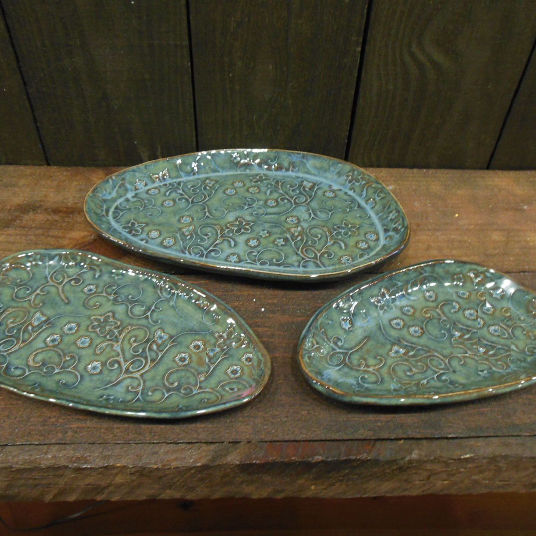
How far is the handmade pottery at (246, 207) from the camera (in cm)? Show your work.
Edges: (86, 199), (408, 224)
True size ≈ 28.0 cm
Size in pixels = sqrt((408 - 86)^2 + (224 - 199)^2) = 323 px
Focal length ≈ 520 px
Depth = focal length * true size / size in pixels = 520 * 28.0 / 323 = 45.1 cm
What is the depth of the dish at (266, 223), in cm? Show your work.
Edges: (84, 200), (407, 225)
True size ≈ 28.1 cm
Size in pixels = sqrt((407 - 84)^2 + (225 - 200)^2) = 324 px
Depth = focal length * true size / size in pixels = 520 * 28.1 / 324 = 45.1 cm
